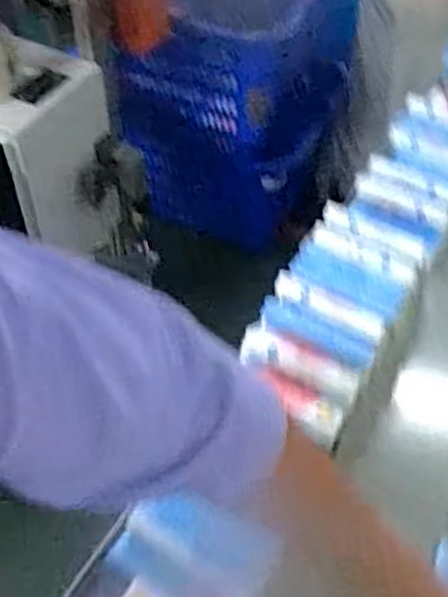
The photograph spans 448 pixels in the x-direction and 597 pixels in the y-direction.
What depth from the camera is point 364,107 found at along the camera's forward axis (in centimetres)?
172.9

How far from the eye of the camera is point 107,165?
4.720 feet

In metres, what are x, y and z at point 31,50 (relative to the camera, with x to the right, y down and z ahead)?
(-0.336, -0.436, 1.268)

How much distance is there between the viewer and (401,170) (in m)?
0.926

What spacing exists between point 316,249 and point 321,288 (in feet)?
0.154

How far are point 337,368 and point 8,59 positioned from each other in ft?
2.680

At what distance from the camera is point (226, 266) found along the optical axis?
6.404 ft

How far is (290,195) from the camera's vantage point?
1876mm

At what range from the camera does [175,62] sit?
58.17 inches

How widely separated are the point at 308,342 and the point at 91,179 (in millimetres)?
838

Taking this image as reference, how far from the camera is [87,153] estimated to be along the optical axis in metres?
1.418

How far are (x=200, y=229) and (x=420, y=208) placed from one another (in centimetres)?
104.5

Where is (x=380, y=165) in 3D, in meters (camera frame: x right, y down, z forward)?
(0.200, -0.173, 0.938)

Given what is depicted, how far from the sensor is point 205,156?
5.687 feet

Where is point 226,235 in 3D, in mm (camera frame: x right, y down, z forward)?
(7, -171, 1929)

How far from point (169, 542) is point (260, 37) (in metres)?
1.166

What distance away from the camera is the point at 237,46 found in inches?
59.02

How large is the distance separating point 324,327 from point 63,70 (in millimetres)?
769
